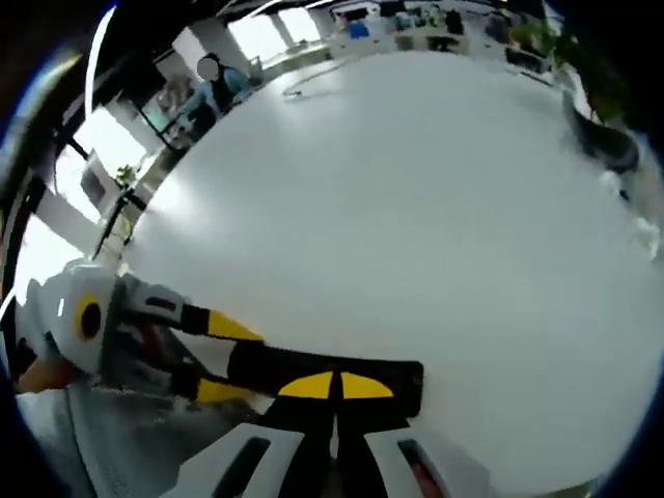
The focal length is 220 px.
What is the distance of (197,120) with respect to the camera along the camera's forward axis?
5.090 ft

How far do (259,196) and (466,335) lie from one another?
276mm

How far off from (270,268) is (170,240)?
0.280 m

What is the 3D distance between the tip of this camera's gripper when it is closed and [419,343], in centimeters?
4.8

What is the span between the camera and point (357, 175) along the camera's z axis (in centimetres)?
22.5

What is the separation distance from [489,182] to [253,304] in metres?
0.262

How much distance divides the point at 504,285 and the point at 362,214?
0.138 metres

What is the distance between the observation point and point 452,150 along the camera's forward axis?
0.653 ft

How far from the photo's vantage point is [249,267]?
0.715ft

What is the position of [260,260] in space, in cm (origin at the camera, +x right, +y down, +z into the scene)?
(-7.4, -0.8, 21.6)

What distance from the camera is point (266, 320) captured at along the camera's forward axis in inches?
7.23

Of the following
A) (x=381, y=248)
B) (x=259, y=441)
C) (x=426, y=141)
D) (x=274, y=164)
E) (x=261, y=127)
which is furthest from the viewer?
(x=261, y=127)

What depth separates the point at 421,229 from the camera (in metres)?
0.171

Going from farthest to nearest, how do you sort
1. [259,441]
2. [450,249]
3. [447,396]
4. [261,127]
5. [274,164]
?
[261,127]
[274,164]
[450,249]
[447,396]
[259,441]

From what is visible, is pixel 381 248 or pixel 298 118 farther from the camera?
pixel 298 118

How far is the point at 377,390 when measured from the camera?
85mm

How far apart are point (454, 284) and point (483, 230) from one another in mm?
57

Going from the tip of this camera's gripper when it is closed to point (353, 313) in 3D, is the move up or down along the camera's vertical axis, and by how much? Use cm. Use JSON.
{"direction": "up", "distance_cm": 2.2}

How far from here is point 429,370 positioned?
0.124 metres

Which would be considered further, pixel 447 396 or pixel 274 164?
pixel 274 164

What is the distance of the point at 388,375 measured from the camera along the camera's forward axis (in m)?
0.119

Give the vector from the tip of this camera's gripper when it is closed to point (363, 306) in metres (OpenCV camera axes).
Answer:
(0.011, -0.027, 0.032)

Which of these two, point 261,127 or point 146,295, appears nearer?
point 146,295

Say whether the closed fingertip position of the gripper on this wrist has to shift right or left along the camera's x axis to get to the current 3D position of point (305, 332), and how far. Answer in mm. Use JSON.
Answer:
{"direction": "left", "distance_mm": 33}

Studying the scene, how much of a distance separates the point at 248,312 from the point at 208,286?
81 mm

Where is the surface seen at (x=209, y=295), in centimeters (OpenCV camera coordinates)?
(-14.4, 3.0, 22.4)

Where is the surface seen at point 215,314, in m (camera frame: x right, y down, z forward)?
(-0.091, 0.036, 0.150)
